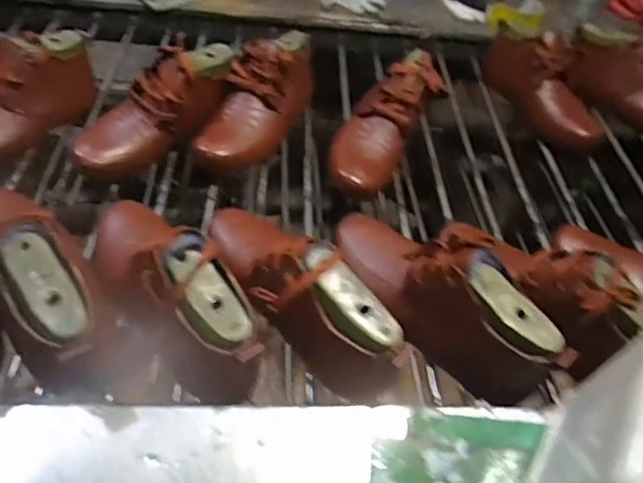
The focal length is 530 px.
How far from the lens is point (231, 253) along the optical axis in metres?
0.585

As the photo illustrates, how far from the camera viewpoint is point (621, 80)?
93.8 cm

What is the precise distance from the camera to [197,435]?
1.498ft

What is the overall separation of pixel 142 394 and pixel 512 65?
31.17 inches

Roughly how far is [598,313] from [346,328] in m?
0.242

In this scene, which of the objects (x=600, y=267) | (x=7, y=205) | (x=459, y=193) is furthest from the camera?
(x=459, y=193)

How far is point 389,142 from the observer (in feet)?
2.442

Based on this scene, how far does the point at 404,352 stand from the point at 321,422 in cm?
9.7

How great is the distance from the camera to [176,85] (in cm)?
70.1

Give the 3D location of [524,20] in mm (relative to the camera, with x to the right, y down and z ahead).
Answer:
(409, -445, 1072)

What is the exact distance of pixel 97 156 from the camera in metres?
0.685

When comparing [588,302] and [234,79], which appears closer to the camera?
[588,302]

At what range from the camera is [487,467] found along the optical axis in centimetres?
45.3

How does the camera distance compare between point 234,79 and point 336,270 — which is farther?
point 234,79

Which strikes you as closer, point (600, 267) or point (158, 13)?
point (600, 267)

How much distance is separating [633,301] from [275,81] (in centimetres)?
51.9

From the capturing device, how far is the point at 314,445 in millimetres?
458

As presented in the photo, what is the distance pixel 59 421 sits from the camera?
462 mm

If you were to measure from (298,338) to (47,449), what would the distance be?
0.775 feet

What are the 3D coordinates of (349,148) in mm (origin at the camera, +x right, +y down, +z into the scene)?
(38, -127, 724)

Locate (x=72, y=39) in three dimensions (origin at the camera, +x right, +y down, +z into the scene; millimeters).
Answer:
(-365, -296, 778)

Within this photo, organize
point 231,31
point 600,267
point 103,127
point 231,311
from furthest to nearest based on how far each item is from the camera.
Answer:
point 231,31, point 103,127, point 600,267, point 231,311

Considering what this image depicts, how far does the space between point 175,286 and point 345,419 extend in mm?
191
